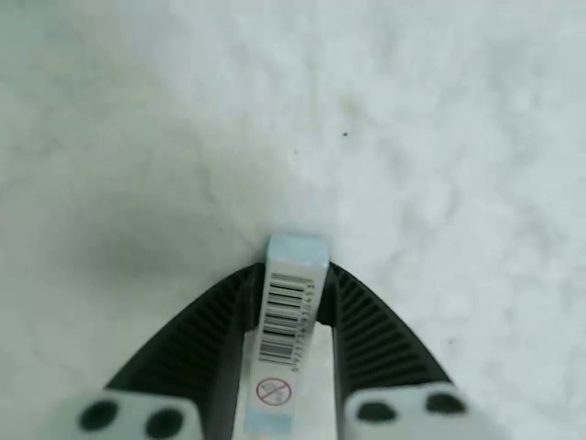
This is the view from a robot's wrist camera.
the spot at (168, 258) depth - 14 cm.
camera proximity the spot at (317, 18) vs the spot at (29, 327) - The spot at (317, 18).
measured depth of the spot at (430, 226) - 15 cm.
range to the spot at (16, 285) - 15 cm.
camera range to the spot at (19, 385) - 16 cm.
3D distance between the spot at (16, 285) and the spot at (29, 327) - 2 cm.
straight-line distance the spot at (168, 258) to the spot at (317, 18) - 9 cm.
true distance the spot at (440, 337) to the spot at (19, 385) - 17 cm.
